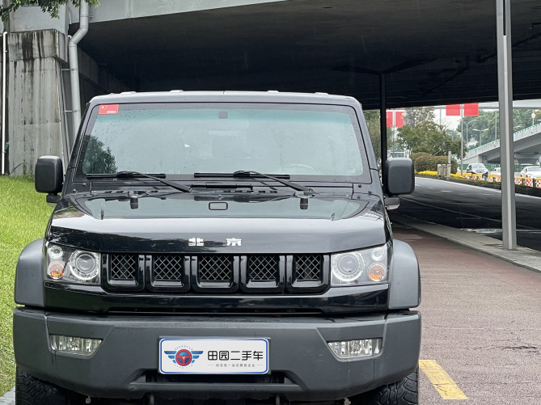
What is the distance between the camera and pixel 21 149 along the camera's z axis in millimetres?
27519

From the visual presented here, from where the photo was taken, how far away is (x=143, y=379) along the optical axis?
15.4 ft

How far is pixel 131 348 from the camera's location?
184 inches

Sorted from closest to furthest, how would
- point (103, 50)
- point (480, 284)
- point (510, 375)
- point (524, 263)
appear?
point (510, 375)
point (480, 284)
point (524, 263)
point (103, 50)

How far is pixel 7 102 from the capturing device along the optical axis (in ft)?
90.6

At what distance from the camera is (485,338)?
995 cm

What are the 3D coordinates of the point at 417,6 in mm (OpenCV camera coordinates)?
(3587, -4806, 25788)

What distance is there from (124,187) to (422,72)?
38.2 metres

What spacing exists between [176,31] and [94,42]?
300 centimetres

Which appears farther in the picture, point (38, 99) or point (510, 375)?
point (38, 99)

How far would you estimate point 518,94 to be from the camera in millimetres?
56443

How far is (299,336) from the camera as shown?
185 inches

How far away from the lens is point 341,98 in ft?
20.9

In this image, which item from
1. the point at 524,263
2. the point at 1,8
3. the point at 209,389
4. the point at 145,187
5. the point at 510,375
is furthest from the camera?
the point at 1,8

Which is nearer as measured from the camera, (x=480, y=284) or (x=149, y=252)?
(x=149, y=252)

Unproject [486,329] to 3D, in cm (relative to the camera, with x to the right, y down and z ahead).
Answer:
(216, 127, 1052)

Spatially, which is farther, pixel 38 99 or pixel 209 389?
pixel 38 99

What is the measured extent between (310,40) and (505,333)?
22118 millimetres

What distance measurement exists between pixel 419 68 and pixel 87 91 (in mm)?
15412

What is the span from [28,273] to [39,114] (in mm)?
23125

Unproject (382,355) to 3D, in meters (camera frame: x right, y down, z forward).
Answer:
(0.52, 0.71, 4.82)

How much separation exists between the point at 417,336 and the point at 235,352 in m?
0.91

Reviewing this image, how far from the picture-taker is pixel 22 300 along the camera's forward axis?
4.96m
